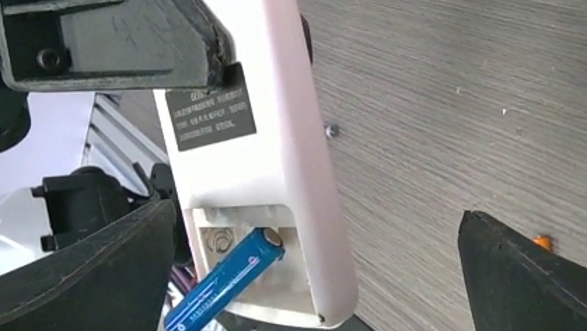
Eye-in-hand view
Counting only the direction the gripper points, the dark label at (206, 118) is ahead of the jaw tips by 1.5cm.
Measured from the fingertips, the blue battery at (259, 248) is 1.9cm away.
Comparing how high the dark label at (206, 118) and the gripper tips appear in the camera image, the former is higher.
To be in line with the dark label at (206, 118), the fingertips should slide 2.8cm to the left.
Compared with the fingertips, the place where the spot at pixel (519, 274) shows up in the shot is lower.
